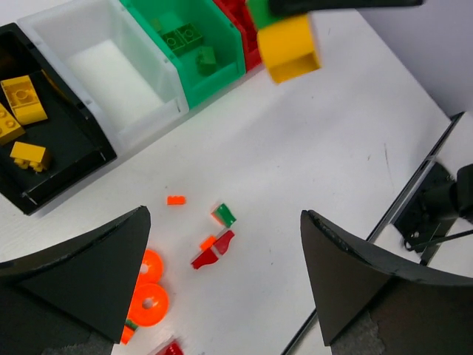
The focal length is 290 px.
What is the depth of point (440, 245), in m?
0.55
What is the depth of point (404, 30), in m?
0.65
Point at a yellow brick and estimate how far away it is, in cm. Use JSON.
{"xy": [18, 89], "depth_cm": 36.1}
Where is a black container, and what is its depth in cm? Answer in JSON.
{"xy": [76, 142], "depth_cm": 38.3}
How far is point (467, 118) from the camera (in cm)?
67.1
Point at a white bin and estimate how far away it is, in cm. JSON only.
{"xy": [91, 40], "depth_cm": 41.5}
